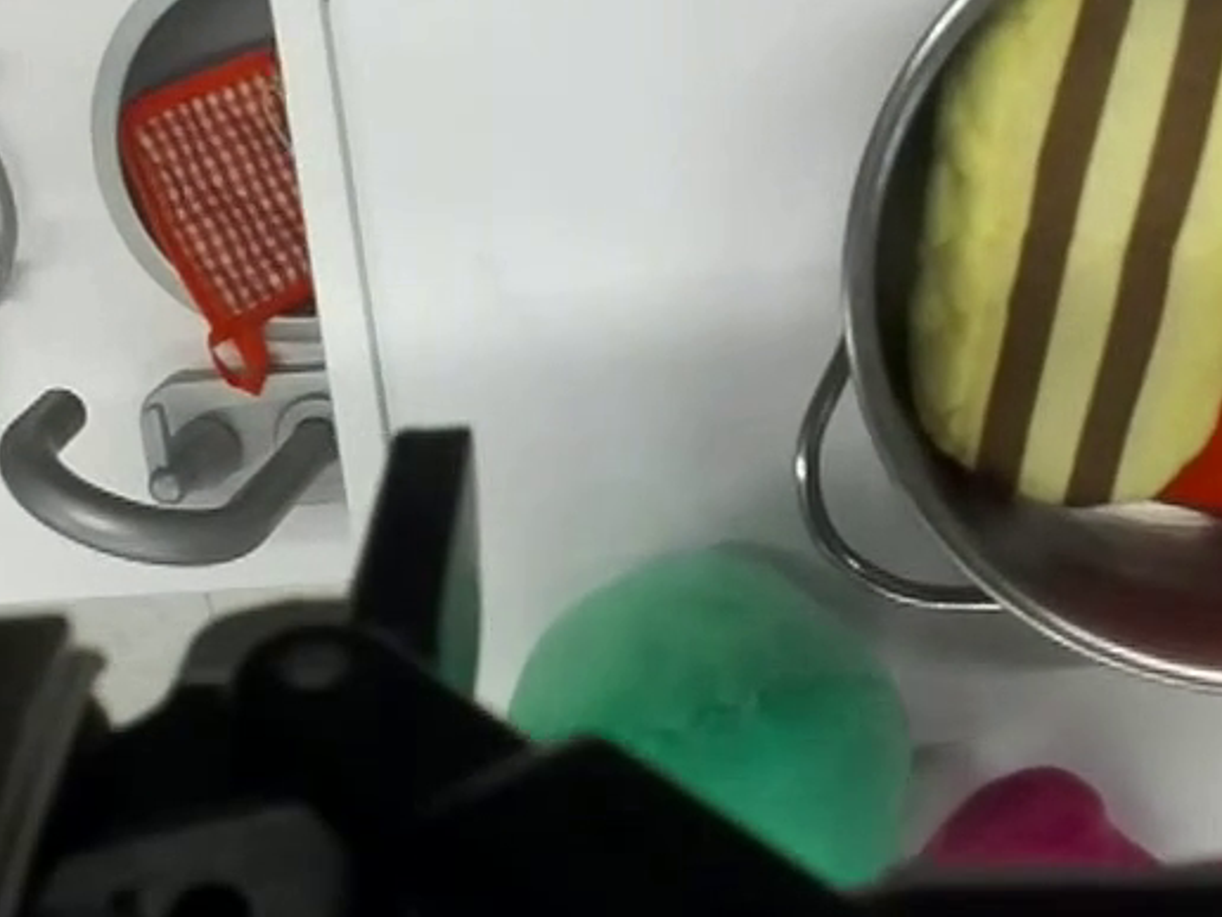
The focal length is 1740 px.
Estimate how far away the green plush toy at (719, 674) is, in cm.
28.8
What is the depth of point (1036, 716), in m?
0.32
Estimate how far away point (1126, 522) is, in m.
0.28
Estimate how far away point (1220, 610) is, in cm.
26.4
